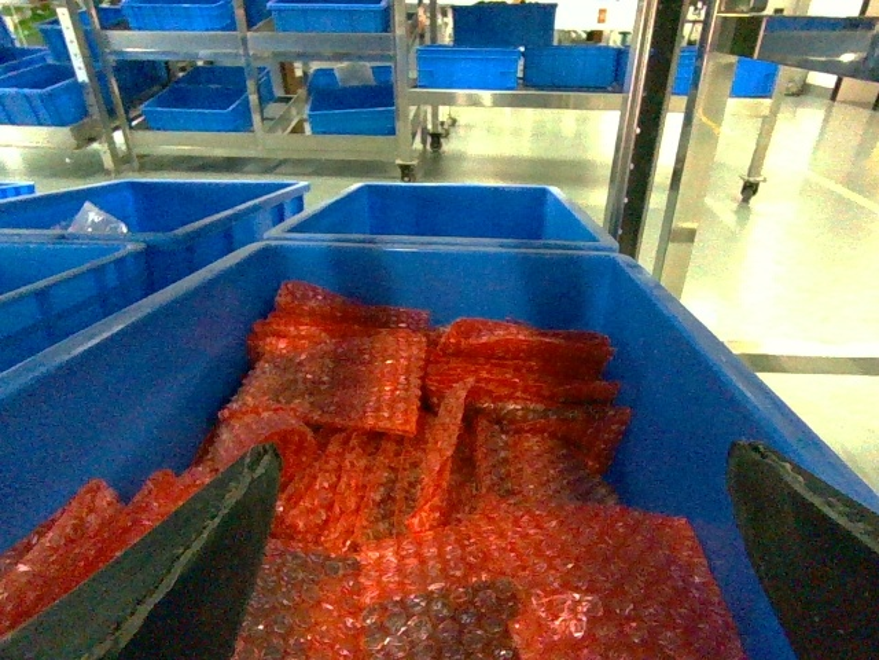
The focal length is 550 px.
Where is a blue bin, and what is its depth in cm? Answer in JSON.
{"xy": [419, 213], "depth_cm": 95.9}
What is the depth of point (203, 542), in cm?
7.3
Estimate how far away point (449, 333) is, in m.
0.428
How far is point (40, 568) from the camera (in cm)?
21.8
